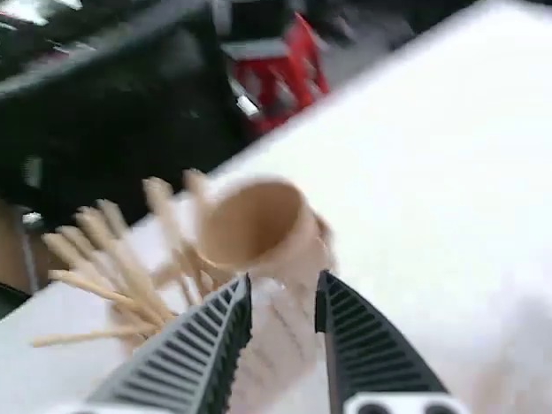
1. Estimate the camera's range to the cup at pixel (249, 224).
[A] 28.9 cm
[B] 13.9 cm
A
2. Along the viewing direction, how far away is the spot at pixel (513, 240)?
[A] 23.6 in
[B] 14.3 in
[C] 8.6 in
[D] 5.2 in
B
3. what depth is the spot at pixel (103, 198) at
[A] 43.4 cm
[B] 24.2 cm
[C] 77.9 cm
C
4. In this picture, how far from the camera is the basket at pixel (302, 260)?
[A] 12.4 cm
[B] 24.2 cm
B
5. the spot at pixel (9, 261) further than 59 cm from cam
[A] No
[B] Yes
B
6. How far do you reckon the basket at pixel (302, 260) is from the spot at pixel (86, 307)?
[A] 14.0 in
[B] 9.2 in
A
